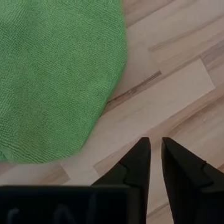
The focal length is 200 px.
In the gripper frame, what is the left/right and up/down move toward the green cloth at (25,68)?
5 inches left; 1 inch up
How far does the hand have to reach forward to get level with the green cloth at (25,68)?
4 inches
